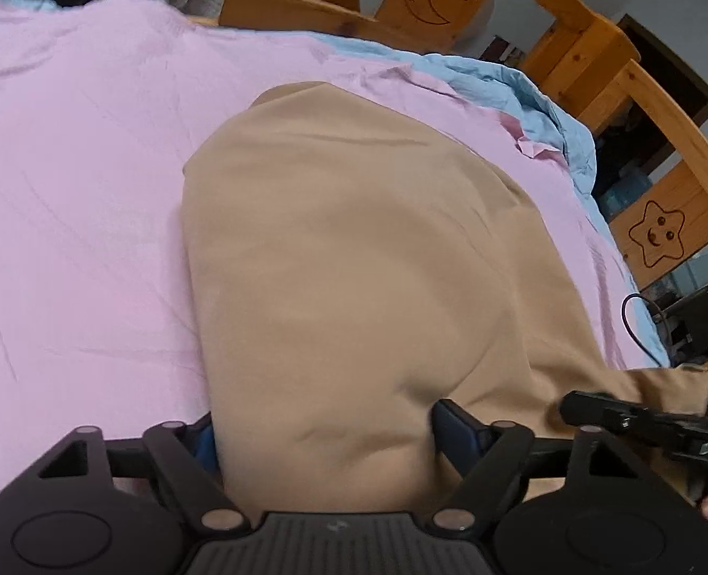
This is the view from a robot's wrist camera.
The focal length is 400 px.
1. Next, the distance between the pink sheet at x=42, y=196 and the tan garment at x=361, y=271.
18.0 centimetres
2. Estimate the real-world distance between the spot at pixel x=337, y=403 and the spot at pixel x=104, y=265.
14.1 centimetres
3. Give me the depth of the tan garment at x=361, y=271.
13.9 centimetres
